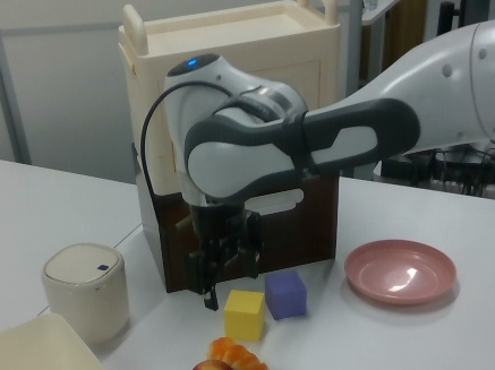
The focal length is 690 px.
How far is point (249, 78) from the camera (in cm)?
82.1
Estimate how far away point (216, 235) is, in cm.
92.9
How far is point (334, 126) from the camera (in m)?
0.671
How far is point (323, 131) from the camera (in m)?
0.678
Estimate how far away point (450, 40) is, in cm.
64.9
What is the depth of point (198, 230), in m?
0.942
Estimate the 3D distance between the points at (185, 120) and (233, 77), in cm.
7.8
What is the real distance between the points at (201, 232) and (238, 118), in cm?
22.8
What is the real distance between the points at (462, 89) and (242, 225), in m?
0.372
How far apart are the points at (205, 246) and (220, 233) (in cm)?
3.3
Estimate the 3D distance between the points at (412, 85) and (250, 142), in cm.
16.7
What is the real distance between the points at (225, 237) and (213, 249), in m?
0.029
